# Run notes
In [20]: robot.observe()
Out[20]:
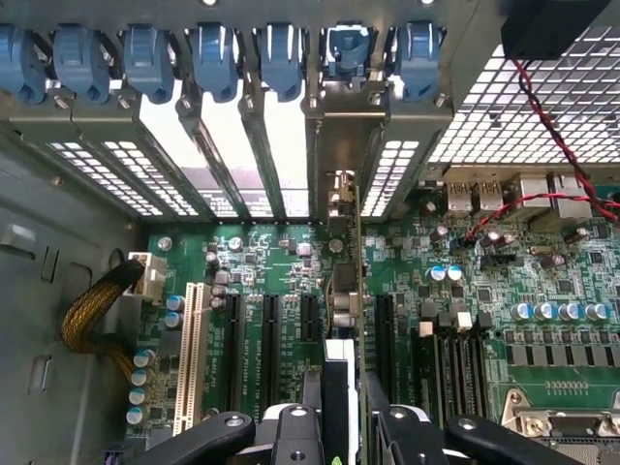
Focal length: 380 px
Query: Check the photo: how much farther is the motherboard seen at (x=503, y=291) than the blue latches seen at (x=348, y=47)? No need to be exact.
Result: 0.10 metres
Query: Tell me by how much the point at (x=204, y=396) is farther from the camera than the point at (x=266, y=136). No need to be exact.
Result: 0.07 metres
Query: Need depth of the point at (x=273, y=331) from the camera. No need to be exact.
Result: 0.21 metres
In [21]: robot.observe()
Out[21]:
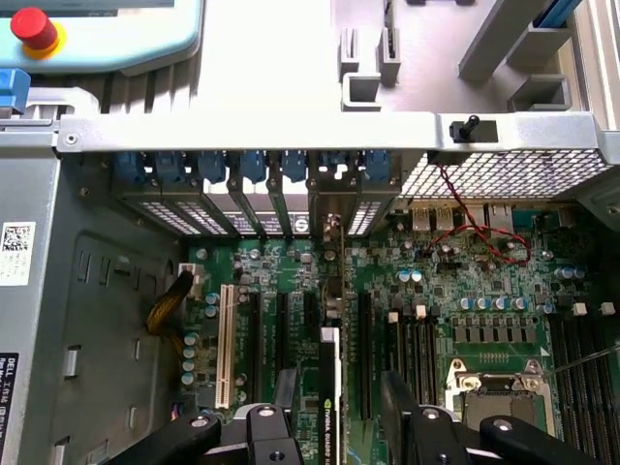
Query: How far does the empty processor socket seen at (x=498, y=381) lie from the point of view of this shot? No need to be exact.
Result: 0.28 metres
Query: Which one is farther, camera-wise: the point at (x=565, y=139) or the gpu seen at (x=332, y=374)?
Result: the gpu seen at (x=332, y=374)
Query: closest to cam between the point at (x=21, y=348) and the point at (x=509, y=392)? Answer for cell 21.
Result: the point at (x=21, y=348)
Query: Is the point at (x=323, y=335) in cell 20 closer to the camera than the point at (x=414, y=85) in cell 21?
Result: yes
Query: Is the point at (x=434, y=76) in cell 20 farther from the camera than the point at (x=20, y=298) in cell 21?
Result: no
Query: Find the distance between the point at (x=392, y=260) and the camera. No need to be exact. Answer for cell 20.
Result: 0.22 metres
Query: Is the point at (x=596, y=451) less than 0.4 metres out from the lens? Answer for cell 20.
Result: yes
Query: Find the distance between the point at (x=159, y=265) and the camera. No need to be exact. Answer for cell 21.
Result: 0.26 metres
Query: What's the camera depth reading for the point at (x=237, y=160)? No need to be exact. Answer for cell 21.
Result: 0.19 metres
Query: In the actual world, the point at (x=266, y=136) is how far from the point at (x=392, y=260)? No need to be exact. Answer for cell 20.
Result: 0.12 metres
